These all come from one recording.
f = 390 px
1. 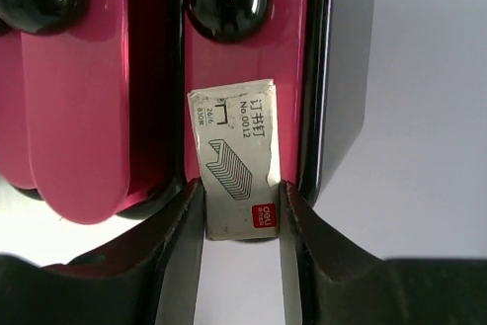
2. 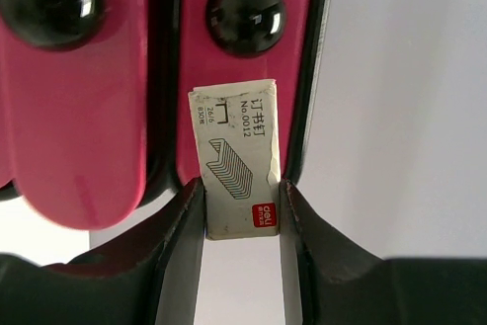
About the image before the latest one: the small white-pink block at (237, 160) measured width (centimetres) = 2.8
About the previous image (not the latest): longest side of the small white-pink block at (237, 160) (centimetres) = 5.5
